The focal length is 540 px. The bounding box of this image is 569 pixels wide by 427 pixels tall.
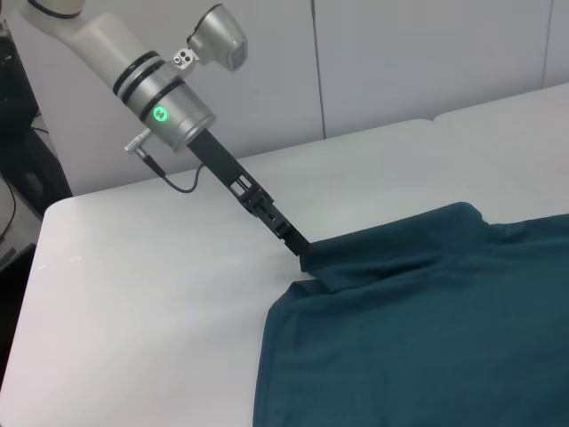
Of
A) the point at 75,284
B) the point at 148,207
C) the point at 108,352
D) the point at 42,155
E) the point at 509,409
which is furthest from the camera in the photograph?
the point at 42,155

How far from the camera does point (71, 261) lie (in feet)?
2.119

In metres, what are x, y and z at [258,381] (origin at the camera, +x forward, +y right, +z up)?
(0.449, -0.026, -0.138)

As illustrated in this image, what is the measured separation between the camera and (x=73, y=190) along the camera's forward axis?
821 mm

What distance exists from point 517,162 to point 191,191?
0.435 m

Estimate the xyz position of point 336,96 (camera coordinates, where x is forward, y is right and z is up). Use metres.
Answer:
(0.826, 0.071, 0.181)

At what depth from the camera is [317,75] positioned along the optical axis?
801 millimetres

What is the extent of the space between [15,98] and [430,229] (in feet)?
4.706

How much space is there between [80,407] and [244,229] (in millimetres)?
274

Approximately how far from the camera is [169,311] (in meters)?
0.541

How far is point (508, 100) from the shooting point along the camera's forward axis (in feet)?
2.831

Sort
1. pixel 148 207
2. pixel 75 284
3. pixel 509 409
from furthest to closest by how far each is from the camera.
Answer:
pixel 148 207, pixel 75 284, pixel 509 409

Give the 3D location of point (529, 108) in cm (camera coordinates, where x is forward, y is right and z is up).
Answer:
(82.9, 36.5, 16.1)

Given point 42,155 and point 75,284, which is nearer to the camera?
point 75,284

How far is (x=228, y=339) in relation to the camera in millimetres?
495

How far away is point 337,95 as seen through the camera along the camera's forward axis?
0.825m

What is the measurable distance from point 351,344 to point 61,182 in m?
1.531

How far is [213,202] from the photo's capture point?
0.722 metres

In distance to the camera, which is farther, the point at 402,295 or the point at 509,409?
the point at 402,295

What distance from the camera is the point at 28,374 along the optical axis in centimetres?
49.4

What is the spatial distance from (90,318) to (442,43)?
621 mm

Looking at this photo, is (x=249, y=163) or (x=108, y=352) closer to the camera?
(x=108, y=352)

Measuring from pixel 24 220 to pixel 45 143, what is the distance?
254 mm
